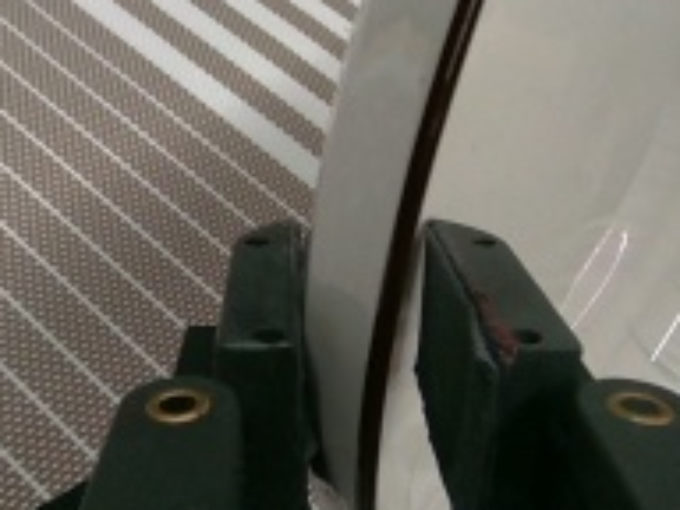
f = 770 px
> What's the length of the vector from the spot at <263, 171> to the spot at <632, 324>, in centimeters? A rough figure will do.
11
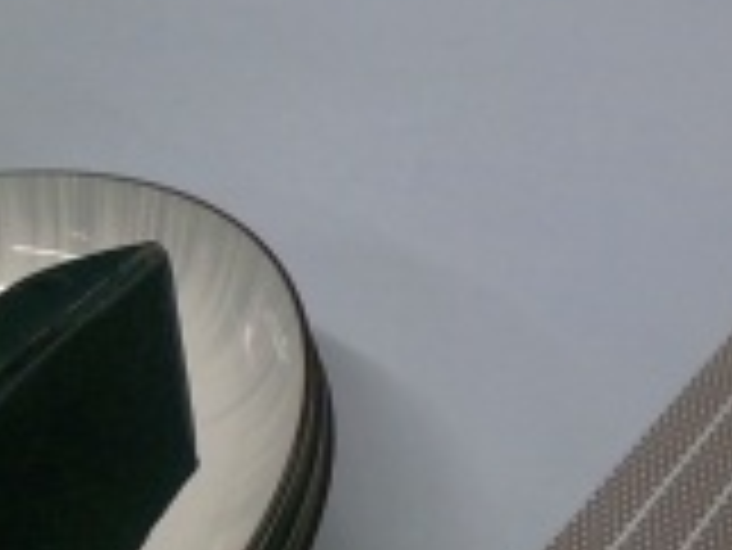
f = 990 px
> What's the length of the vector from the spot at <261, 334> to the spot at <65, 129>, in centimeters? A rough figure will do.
19
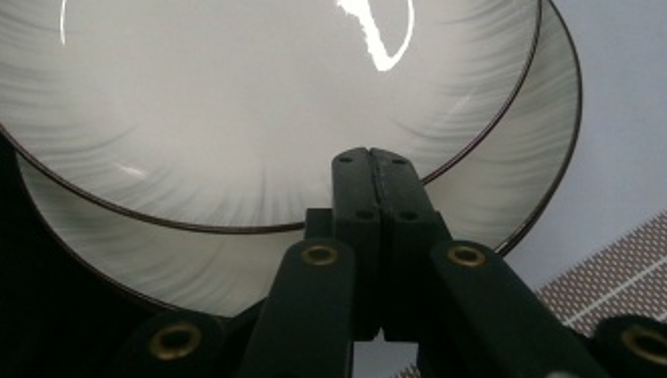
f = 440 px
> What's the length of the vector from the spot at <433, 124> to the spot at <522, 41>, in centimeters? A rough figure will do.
4
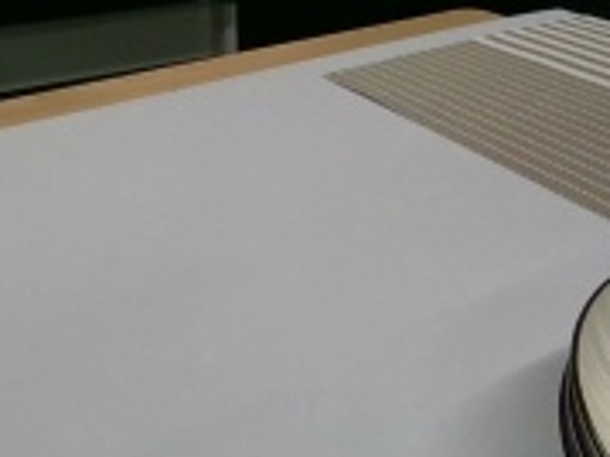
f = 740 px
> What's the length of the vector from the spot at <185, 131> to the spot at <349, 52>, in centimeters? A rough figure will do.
18
